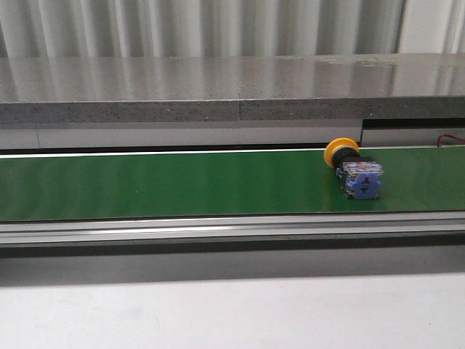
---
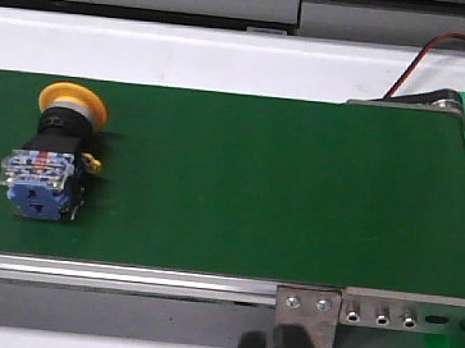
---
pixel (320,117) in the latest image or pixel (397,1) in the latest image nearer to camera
Pixel (320,117) in the latest image.

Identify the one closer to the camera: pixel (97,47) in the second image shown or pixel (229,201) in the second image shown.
Pixel (229,201) in the second image shown.

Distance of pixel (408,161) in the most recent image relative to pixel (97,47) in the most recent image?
Roughly 29.0 centimetres.

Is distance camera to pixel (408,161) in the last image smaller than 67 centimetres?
Yep.

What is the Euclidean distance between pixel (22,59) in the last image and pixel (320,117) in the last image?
Roughly 26.7 centimetres.

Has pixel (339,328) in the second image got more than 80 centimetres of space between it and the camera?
Nope.

